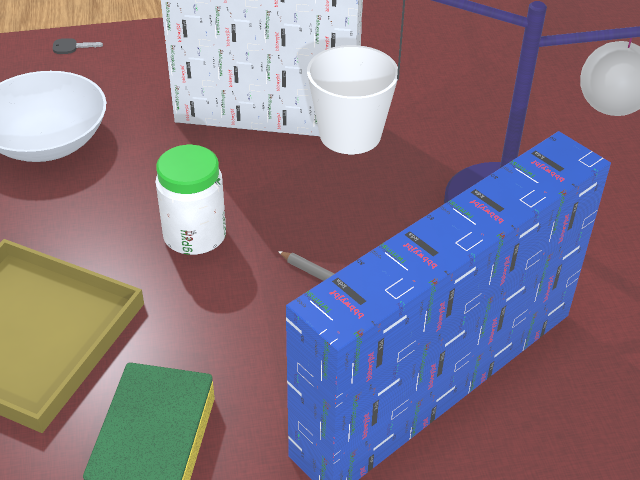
Say which is more distant from the camera: the bowl or the ball.
The bowl

Would the cup go between two walls 0.1 m apart? True or false?
True

What's the end-to-end length of the cup?
~0.105 m

Which is nearer to the camera, would you say: the key or the cup?
The cup

